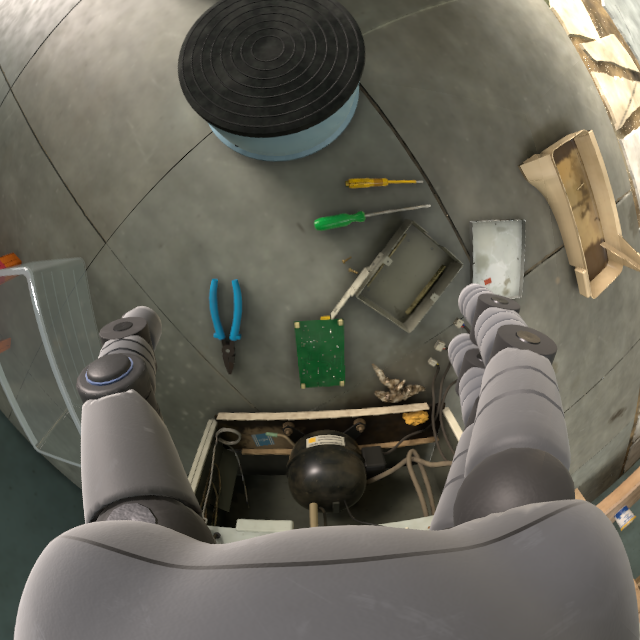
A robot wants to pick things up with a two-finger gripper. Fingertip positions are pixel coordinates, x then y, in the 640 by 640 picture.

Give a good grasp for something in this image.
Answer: [[385, 172], [385, 193]]

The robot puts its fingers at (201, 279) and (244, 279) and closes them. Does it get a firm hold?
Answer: No

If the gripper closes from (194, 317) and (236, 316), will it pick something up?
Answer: No

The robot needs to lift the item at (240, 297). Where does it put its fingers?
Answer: [[209, 326], [246, 330]]

